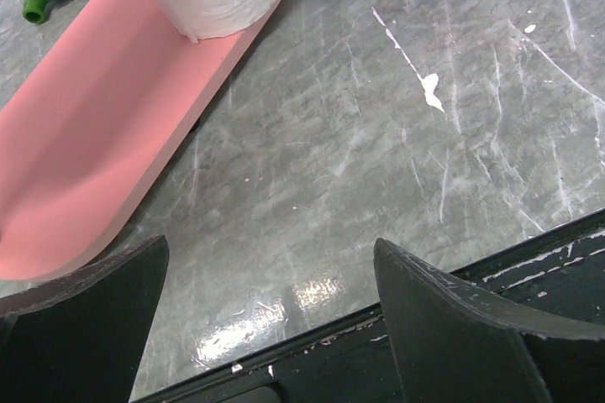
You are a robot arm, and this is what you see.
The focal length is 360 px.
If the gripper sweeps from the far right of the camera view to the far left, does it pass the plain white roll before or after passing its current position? after
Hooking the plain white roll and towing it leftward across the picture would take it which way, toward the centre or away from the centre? away from the centre
